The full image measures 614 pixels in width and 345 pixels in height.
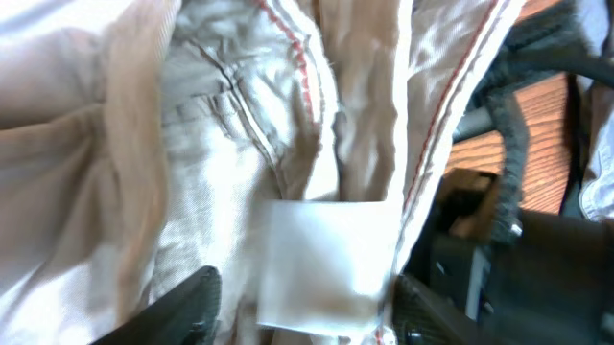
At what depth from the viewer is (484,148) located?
0.270 metres

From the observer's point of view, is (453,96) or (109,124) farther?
(109,124)

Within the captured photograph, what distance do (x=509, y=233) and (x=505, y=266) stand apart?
0.012 m

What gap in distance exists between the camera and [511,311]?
106 millimetres

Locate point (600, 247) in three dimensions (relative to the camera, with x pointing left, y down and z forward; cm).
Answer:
(-9.4, 2.4, 9.9)

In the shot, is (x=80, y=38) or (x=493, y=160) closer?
(x=80, y=38)

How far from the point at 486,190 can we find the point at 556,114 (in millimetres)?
255

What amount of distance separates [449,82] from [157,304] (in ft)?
0.349

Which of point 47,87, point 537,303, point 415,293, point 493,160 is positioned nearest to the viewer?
point 415,293

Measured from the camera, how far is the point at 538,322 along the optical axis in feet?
0.337

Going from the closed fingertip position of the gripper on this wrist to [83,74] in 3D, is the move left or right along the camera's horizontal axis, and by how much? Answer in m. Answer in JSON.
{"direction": "left", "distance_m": 0.100}

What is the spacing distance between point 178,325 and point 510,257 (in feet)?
0.354

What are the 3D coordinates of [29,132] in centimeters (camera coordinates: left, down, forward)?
(12.0, -1.8, 13.3)

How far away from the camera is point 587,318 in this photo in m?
0.095

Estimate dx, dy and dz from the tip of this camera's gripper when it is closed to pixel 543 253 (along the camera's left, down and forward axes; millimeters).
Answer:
(-81, -6, 10)

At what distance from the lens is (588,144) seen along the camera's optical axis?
1.006 feet

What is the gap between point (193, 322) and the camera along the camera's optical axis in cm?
7.6

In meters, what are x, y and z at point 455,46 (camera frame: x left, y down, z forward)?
(-0.050, -0.043, 0.105)

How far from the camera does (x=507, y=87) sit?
10.4 cm

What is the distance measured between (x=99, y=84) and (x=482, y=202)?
175 millimetres

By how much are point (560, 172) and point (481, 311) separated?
0.309 m

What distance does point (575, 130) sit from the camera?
322 millimetres

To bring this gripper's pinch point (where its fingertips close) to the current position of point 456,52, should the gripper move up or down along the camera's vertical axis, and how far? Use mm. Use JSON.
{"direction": "up", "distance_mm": 75}

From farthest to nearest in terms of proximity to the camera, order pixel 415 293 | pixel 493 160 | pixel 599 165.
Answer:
pixel 599 165 > pixel 493 160 > pixel 415 293

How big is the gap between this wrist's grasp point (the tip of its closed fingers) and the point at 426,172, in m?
0.057

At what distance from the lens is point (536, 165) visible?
1.019ft

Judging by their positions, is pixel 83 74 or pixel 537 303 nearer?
pixel 537 303
